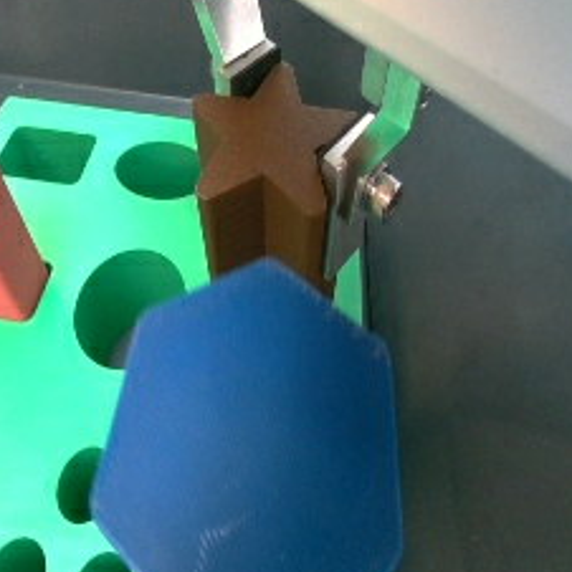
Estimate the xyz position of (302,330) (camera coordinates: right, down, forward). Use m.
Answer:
(0.003, 0.006, 0.069)

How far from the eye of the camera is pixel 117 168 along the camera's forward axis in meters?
0.235

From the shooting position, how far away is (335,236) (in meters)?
0.114

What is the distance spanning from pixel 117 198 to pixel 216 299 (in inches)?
6.84

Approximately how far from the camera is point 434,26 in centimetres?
7.0

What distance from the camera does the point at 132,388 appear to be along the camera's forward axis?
0.205ft

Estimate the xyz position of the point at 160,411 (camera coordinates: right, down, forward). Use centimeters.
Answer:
(-1.9, 1.4, 5.9)

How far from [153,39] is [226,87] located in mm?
243

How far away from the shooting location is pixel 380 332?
241 mm

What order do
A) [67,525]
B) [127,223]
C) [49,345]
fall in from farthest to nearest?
[127,223], [49,345], [67,525]

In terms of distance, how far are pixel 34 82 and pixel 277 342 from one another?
0.380 meters

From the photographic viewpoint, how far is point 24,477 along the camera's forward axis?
0.149m

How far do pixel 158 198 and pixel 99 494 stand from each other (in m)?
0.230

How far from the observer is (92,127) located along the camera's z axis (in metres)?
0.243

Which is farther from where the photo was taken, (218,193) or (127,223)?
(127,223)

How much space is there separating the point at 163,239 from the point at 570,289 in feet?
0.632

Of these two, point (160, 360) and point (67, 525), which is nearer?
point (160, 360)

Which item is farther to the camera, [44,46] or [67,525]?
[44,46]

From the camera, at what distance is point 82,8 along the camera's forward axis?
0.322 metres

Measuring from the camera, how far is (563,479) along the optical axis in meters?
0.149

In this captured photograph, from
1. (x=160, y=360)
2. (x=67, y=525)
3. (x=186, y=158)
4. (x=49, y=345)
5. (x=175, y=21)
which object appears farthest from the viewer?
(x=175, y=21)

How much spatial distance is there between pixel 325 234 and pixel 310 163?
0.015 m

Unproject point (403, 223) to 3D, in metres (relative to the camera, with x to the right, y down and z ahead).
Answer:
(0.077, -0.031, 0.263)
